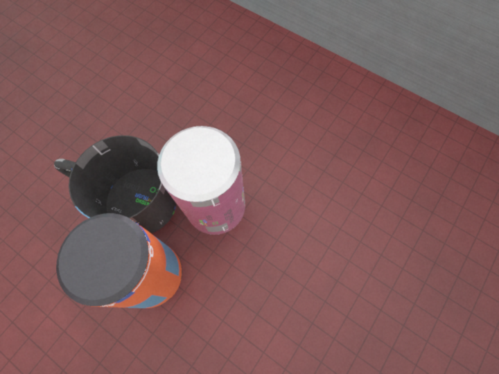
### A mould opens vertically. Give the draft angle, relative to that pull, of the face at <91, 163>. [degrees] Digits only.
1

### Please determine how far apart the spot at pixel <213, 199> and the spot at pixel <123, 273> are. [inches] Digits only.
3

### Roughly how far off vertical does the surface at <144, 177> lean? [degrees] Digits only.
90

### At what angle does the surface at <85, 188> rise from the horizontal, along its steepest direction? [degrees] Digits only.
88

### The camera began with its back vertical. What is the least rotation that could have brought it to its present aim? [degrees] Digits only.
69

